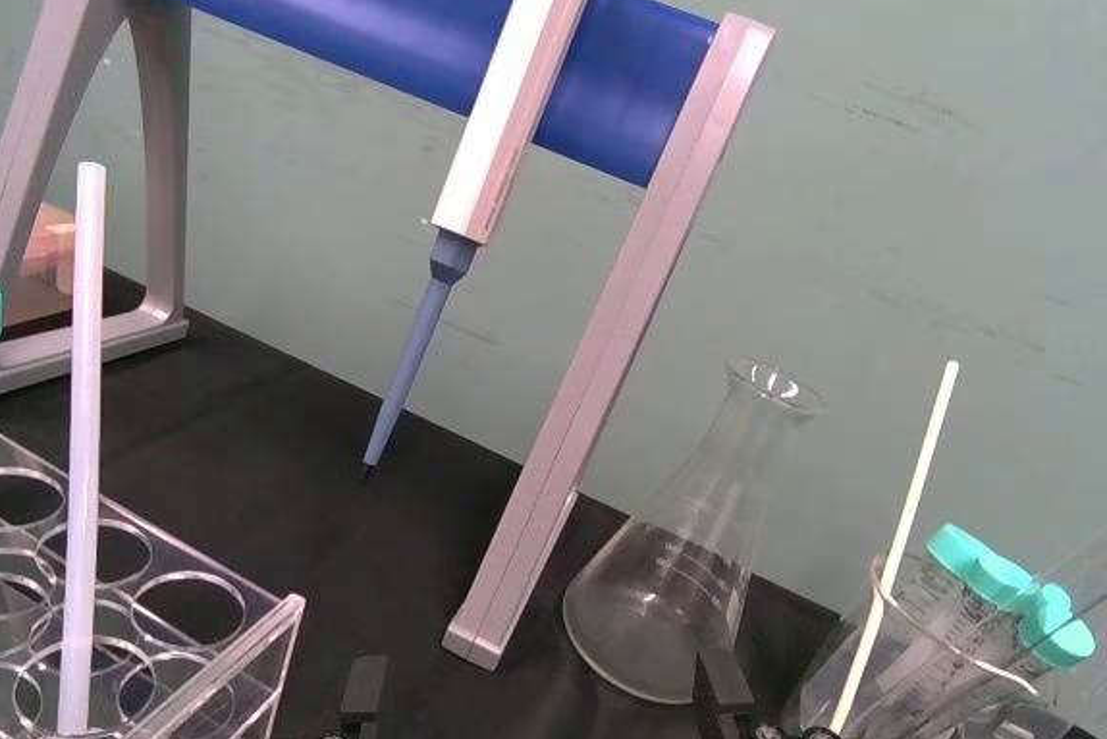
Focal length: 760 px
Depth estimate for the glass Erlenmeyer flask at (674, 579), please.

322 millimeters

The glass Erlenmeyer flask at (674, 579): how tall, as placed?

146 millimeters

